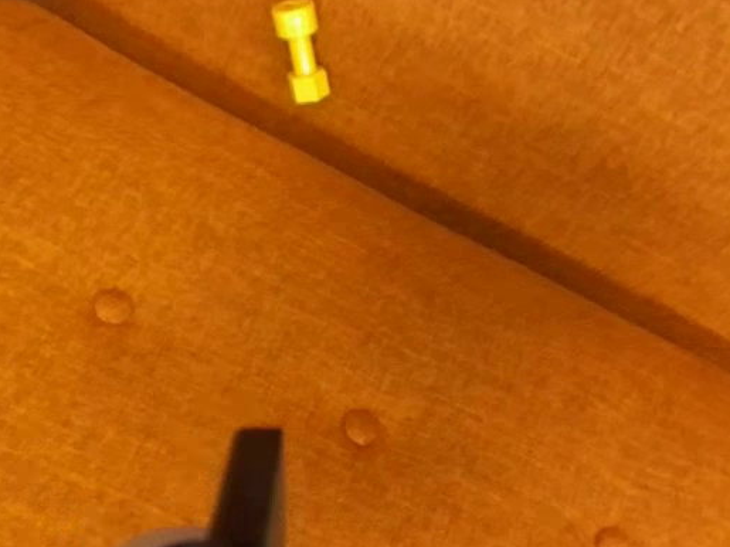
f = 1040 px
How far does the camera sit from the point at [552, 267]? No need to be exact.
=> 84 centimetres or so.
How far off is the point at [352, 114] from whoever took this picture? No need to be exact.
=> Its depth is about 81 centimetres.
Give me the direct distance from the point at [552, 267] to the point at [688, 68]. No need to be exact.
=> Somewhere around 18 centimetres.
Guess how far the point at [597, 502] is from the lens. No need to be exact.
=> Close to 68 centimetres.
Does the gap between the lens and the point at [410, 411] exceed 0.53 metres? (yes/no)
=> Yes.
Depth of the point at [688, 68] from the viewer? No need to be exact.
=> It's 75 centimetres away.
